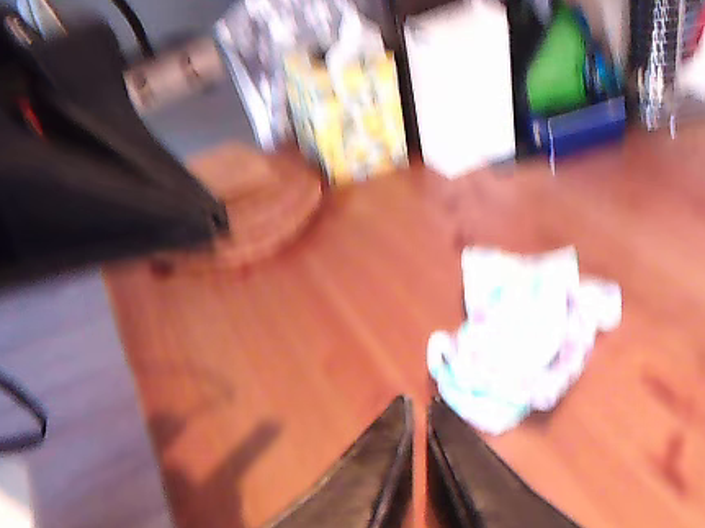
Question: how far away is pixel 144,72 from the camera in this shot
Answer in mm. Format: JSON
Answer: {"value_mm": 260}

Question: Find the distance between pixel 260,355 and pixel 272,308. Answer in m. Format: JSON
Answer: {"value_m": 0.063}

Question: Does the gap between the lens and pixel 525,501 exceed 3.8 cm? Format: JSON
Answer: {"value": true}

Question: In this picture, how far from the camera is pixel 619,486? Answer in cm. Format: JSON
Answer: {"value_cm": 44.6}

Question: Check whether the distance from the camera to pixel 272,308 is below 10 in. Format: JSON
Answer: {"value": false}

